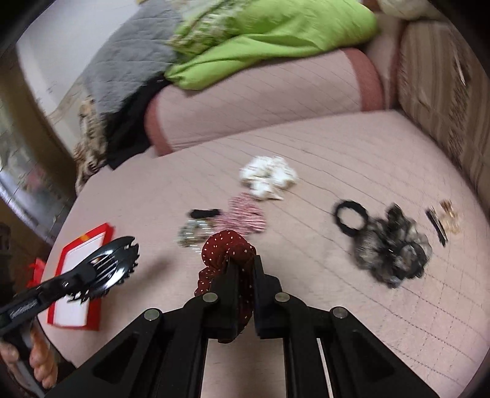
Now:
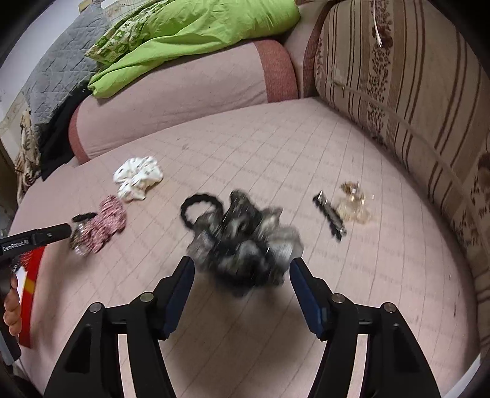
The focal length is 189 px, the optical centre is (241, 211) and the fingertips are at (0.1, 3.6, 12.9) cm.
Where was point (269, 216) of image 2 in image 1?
[411, 225]
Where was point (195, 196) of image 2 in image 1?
[345, 202]
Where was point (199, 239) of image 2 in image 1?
[367, 242]
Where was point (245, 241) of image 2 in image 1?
[407, 245]
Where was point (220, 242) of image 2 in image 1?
[391, 246]
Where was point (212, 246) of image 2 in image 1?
[383, 248]
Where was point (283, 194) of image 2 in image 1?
[407, 207]
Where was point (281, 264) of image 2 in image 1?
[426, 263]
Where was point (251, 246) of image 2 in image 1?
[412, 249]
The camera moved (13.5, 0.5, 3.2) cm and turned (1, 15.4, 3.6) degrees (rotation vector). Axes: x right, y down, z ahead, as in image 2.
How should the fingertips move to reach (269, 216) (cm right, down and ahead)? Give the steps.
Same point in image 1: (411, 225)
Lens distortion: too large to triangulate
Depth by eye: about 17.8 cm
Right of the camera = (x - centre x) * depth / focal length = (269 - 241) * 17.8 / 189 = 2.6 cm
Down from the camera = (y - centre y) * depth / focal length = (216 - 211) * 17.8 / 189 = 0.5 cm
From the fingertips = (right, down, depth) - fingertips = (2.6, 0.5, 17.8) - (0.1, 3.6, 12.9) = (2.5, -3.1, 4.9) cm
Would closing now pinch that exact spot? no
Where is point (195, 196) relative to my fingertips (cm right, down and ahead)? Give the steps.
Same point in image 1: (345, 202)
Lens distortion: too large to triangulate
Depth by eye: about 24.2 cm
Right of the camera: about -6.1 cm
Down from the camera: about -2.0 cm
From the fingertips = (right, down, depth) - fingertips = (-6.1, -2.0, 24.2) - (0.1, 3.6, 12.9) = (-6.2, -5.6, 11.3) cm
Would closing now pinch that exact spot? no
